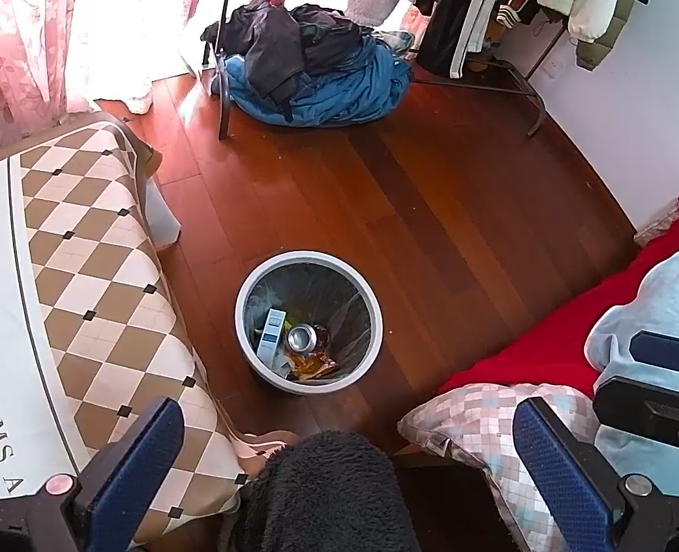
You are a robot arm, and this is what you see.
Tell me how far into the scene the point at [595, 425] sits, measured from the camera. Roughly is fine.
Somewhere near 44 cm.
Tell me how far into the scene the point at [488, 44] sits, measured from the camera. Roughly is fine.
Somewhere near 161 cm.
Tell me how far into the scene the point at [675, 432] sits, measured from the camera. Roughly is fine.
Somewhere near 9 cm.
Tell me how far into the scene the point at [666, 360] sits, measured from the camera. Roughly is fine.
Somewhere near 17 cm.
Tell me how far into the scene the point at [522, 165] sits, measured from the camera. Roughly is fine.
Somewhere near 149 cm.
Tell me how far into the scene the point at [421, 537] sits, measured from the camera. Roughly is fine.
Somewhere near 78 cm.
